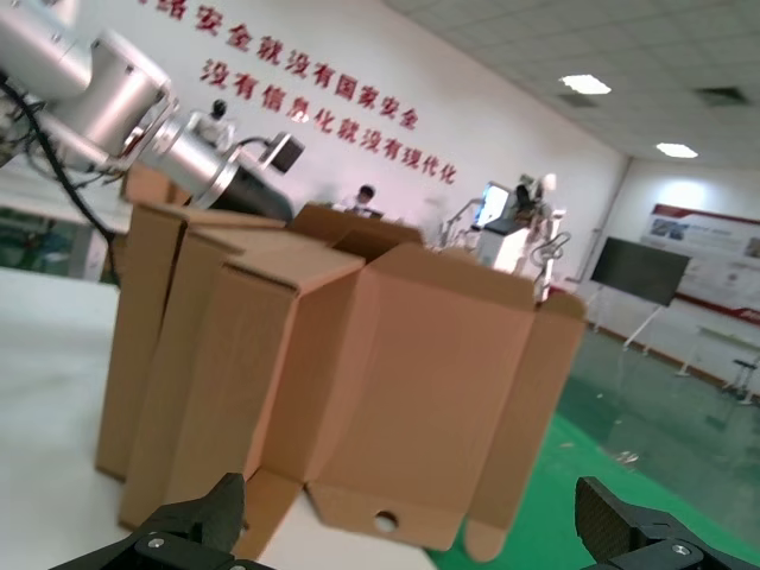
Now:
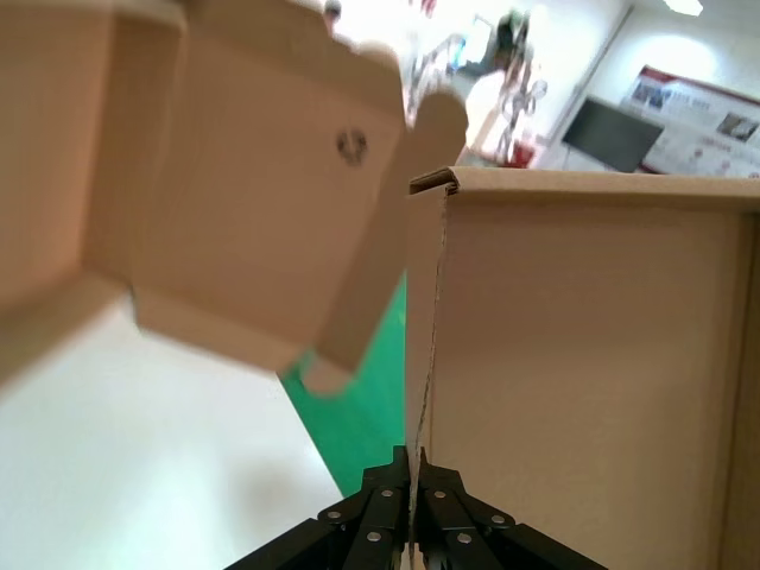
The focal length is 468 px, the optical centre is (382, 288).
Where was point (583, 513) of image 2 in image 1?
out of view
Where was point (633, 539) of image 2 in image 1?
out of view
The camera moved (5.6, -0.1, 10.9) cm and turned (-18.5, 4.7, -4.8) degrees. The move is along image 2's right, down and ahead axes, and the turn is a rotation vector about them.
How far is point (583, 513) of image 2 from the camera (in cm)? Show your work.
Match in image 1: out of view, so can't triangulate
Estimated depth ≈ 23.4 cm
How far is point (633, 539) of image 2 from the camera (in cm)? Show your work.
Match in image 1: out of view, so can't triangulate
Estimated depth ≈ 24.4 cm
